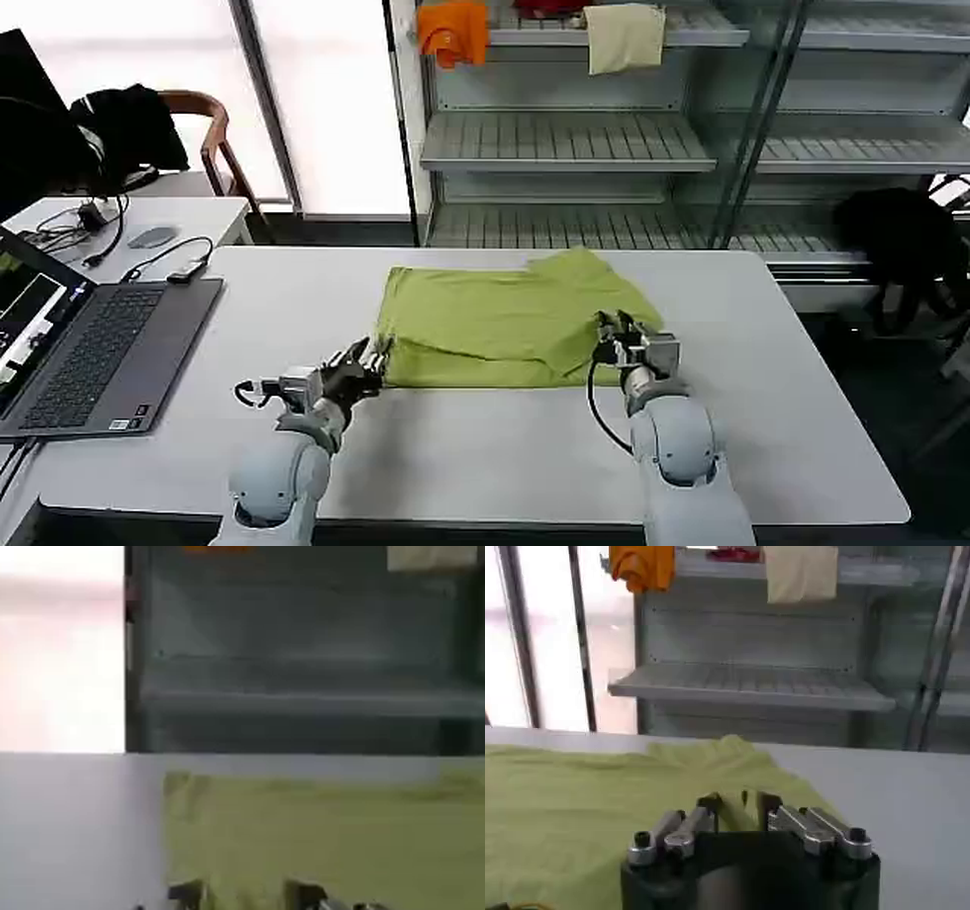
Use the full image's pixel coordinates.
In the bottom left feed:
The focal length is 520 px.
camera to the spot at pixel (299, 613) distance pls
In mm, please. Looks like 1446 mm.
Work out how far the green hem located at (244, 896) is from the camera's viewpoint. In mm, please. Roughly 302 mm from the viewpoint.
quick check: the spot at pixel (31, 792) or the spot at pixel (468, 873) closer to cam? The spot at pixel (468, 873) is nearer.
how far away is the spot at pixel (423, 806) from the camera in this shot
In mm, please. 449 mm.
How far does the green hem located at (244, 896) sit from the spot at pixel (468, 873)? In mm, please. Just about 159 mm.
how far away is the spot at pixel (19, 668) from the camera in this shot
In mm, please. Its depth is about 1578 mm.
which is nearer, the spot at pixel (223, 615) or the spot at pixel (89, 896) That's the spot at pixel (89, 896).
